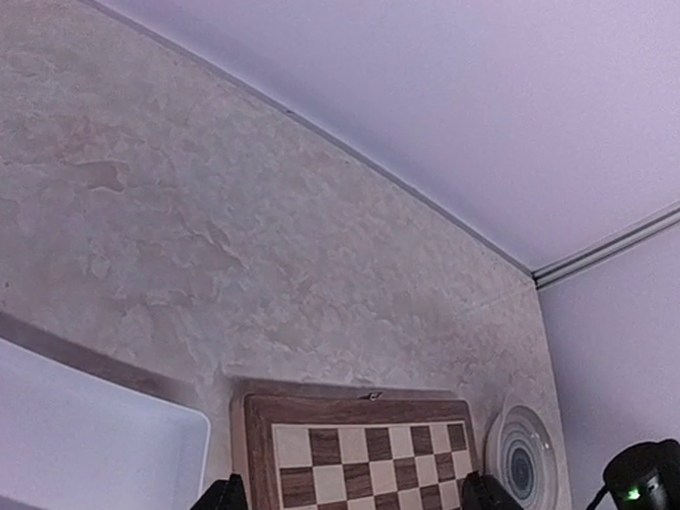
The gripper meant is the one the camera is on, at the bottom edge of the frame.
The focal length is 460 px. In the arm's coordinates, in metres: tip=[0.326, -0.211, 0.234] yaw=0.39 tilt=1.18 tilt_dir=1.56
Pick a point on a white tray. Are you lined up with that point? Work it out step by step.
White tray: at (50, 454)
Spot straight below the gripper: (101, 500)
Error right in the image ≈ -0.037 m
Error up in the image ≈ 0.022 m
Image right, in the arm's axes = (cos(yaw), sin(yaw)) = (cos(0.39), sin(0.39)) = (0.925, 0.380)
Image up, in the arm's axes = (-sin(yaw), cos(yaw)) = (-0.380, 0.925)
Move = error right × image right + error up × image up = -0.037 × (0.925, 0.380) + 0.022 × (-0.380, 0.925) = (-0.043, 0.006) m
Target = tip + move = (0.326, -0.211) + (-0.043, 0.006) = (0.283, -0.205) m
Distance to move = √((-0.043)² + 0.006²) = 0.043 m
Lined up (within 0.02 m)? 0.043 ≥ 0.02, so no
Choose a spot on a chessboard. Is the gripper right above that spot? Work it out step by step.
Chessboard: at (356, 479)
Spot straight below the gripper: (101, 500)
Error right in the image ≈ 0.195 m
Error up in the image ≈ 0.037 m
Image right, in the arm's axes = (cos(yaw), sin(yaw)) = (cos(0.39), sin(0.39)) = (0.925, 0.380)
Image up, in the arm's axes = (-sin(yaw), cos(yaw)) = (-0.380, 0.925)
Move = error right × image right + error up × image up = 0.195 × (0.925, 0.380) + 0.037 × (-0.380, 0.925) = (0.166, 0.108) m
Target = tip + move = (0.326, -0.211) + (0.166, 0.108) = (0.492, -0.103) m
Distance to move = √(0.166² + 0.108²) = 0.198 m
Lined up (within 0.02 m)? 0.198 ≥ 0.02, so no
